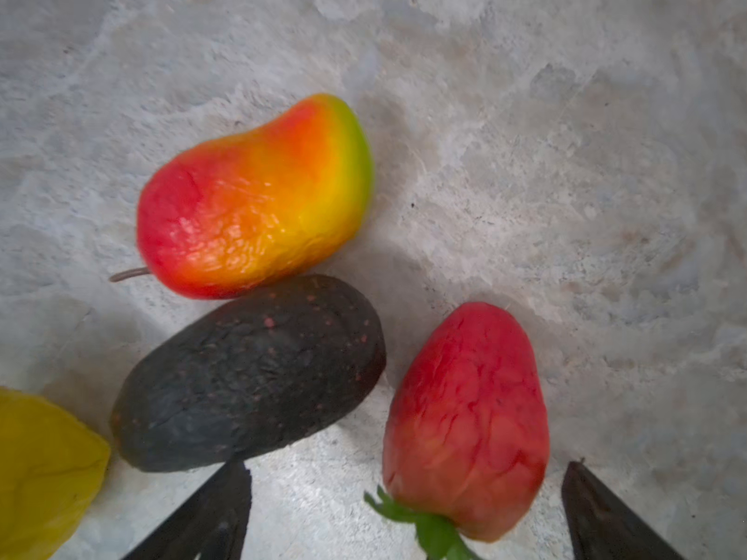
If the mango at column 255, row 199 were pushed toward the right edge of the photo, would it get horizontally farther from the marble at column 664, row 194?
no
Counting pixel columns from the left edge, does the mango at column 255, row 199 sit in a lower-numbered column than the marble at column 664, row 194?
yes
